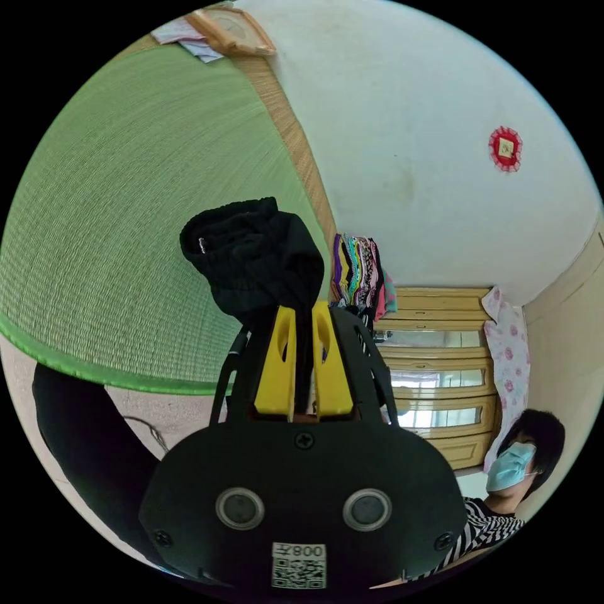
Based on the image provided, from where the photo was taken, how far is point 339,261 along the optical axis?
1098 mm

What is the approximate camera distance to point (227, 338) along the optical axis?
12.50 inches

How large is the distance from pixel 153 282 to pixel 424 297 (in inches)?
82.22

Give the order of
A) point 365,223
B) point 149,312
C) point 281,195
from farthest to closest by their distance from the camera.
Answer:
point 365,223 > point 281,195 > point 149,312

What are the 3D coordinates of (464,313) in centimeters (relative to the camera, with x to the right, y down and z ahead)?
(170.2, 4.8, 144.1)

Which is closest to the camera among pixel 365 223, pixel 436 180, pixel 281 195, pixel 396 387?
pixel 281 195

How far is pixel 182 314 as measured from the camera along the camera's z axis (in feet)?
0.74

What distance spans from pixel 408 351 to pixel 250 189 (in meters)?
1.80

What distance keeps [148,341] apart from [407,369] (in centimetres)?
186.4

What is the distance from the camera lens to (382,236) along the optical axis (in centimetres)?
121.1

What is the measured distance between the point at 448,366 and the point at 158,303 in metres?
2.08

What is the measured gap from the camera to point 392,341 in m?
1.66

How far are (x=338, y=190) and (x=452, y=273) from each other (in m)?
1.39

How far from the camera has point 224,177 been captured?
11.03 inches

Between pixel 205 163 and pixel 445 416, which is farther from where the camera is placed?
pixel 445 416

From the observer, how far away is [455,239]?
1.01 m

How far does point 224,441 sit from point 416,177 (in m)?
1.19

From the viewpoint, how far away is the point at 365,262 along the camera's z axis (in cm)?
106.5

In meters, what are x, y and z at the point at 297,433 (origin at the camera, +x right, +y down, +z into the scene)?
(-0.002, 0.040, 0.049)

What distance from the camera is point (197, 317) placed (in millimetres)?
252

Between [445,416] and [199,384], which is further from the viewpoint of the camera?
[445,416]

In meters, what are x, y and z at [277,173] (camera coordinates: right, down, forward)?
(-0.088, -0.424, 0.462)

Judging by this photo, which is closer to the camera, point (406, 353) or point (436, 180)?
point (436, 180)
